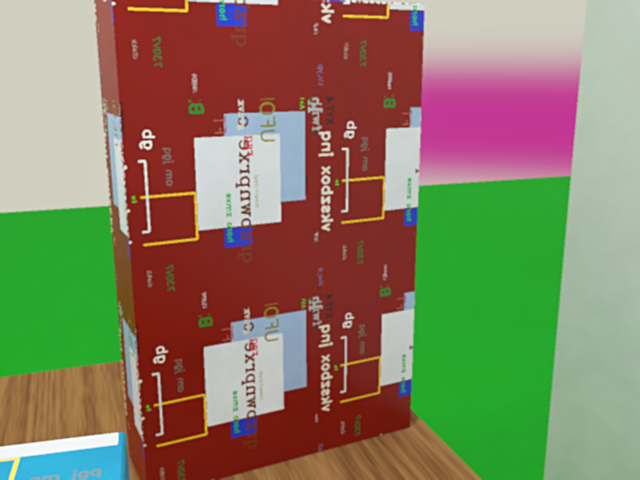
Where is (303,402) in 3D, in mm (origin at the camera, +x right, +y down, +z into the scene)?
(-10, 103, 438)

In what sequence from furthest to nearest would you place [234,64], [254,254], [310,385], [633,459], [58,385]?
[633,459] > [58,385] > [310,385] > [254,254] > [234,64]

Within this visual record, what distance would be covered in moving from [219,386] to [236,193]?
0.116 meters

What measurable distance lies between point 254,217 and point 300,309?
0.219 ft

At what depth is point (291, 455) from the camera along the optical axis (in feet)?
1.454

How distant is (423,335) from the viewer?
2410 mm

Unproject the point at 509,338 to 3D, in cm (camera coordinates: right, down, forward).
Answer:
(65.5, 34.0, 238.3)

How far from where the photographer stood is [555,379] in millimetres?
775

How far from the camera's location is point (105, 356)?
223.8cm

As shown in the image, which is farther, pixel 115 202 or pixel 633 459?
pixel 633 459

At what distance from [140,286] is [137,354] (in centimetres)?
3.9

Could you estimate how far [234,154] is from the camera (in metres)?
0.381

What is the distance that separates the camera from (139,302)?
14.78 inches

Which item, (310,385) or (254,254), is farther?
(310,385)

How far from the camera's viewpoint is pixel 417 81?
0.423 m

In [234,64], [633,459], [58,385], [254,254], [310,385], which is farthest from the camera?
[633,459]

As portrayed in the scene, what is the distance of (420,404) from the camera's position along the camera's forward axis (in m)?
1.922

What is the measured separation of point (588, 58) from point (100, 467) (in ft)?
2.146

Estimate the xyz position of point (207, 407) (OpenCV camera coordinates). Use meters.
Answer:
(-0.067, 0.099, 0.408)

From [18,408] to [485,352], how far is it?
1933mm

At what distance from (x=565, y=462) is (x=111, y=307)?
7.234 ft

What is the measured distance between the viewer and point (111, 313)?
8.609 ft
